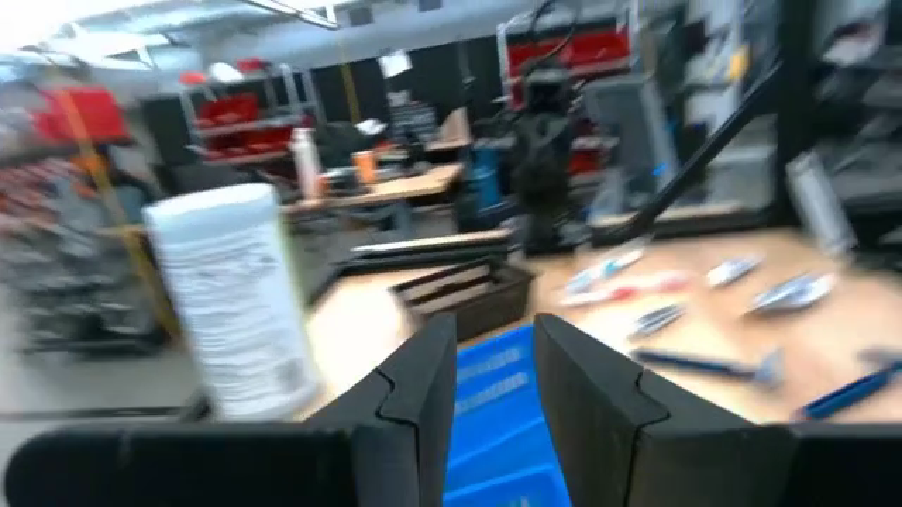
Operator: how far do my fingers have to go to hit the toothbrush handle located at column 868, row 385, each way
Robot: 305 millimeters to the right, 154 millimeters down, 196 millimeters forward.
